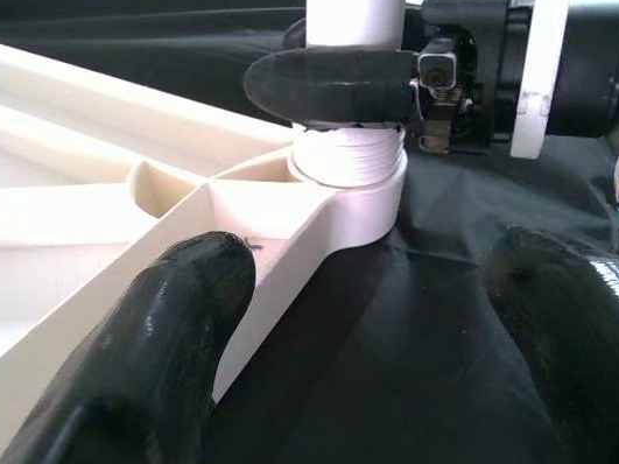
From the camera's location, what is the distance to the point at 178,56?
0.424 m

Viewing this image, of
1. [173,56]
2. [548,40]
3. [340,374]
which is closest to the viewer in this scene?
[548,40]

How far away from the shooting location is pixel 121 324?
66mm

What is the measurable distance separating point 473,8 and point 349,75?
4.3cm

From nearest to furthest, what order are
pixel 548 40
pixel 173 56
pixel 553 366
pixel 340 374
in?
pixel 553 366, pixel 548 40, pixel 340 374, pixel 173 56

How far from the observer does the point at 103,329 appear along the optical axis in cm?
6.6

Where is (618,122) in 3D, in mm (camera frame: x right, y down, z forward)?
(96, -34, 143)

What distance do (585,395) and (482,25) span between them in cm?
11.4

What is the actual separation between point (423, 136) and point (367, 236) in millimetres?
75

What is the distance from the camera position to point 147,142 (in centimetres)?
27.1

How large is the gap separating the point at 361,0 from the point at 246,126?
0.334 feet

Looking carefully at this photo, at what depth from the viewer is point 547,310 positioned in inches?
2.94

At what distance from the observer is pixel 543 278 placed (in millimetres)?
77

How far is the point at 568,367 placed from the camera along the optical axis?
0.226 feet

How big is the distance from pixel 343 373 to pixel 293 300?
0.039m

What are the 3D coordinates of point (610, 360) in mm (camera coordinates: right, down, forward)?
(40, 17, 61)

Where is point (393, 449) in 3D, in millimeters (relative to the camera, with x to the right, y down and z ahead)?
(30, 77, 167)

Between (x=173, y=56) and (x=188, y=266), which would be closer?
(x=188, y=266)

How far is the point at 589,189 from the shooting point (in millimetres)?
258

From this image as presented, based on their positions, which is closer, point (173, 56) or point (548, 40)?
point (548, 40)

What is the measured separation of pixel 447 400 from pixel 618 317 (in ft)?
0.421

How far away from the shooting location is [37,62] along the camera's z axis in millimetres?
299

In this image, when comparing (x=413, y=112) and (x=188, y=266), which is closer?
(x=188, y=266)
